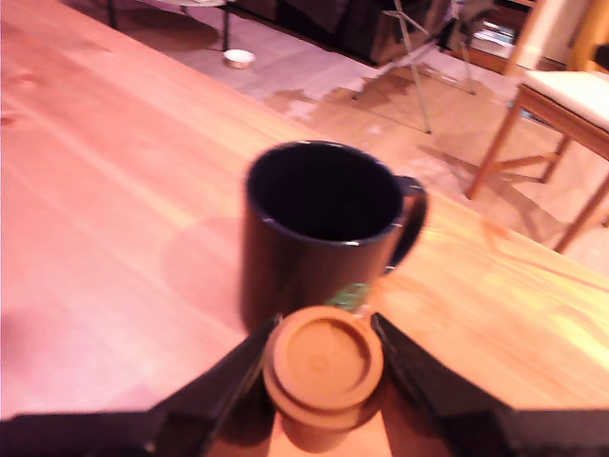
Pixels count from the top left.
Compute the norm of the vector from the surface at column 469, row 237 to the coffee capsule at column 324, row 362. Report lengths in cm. 27.4 centimeters
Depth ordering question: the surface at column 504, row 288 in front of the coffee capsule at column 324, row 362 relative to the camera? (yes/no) no
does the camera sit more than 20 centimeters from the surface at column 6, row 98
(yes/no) yes
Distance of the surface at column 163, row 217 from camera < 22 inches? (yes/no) yes
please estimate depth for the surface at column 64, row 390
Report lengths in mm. 216 millimeters
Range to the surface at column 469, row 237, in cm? 34.2 centimeters
